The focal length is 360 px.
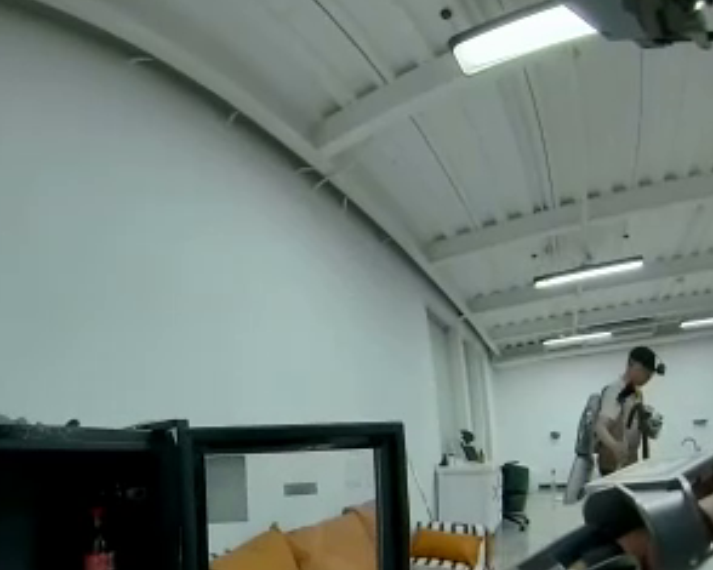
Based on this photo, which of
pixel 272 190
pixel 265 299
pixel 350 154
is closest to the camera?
pixel 265 299

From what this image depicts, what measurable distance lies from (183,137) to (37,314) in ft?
3.777

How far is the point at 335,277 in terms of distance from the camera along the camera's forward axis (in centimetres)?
248.0

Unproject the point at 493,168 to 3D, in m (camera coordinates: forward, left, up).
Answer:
(3.295, -1.133, 0.962)

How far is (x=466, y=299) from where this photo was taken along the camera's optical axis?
18.068 ft

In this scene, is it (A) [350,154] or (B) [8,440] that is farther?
(A) [350,154]

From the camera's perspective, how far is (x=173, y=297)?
122.3 centimetres

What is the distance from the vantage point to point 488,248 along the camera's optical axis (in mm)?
4089

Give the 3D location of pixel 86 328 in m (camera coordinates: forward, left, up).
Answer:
(0.868, 0.761, -0.082)

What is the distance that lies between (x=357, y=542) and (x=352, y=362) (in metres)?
1.811

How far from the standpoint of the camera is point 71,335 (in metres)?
0.818

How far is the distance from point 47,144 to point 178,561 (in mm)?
1333

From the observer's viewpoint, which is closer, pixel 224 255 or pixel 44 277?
pixel 44 277

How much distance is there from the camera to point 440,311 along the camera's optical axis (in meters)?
4.851

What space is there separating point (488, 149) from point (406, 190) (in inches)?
28.57

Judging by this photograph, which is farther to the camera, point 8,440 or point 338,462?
point 338,462

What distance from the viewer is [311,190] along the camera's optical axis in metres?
2.618

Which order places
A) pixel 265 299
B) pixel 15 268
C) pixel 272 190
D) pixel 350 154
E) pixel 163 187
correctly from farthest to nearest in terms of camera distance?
pixel 350 154 → pixel 272 190 → pixel 265 299 → pixel 163 187 → pixel 15 268

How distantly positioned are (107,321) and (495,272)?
4709 mm

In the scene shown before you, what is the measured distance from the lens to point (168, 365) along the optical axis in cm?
109.5

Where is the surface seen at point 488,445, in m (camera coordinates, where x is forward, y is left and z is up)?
(4.962, -1.919, -2.022)

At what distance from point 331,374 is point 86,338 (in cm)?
141.1

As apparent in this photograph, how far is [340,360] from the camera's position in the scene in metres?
2.209
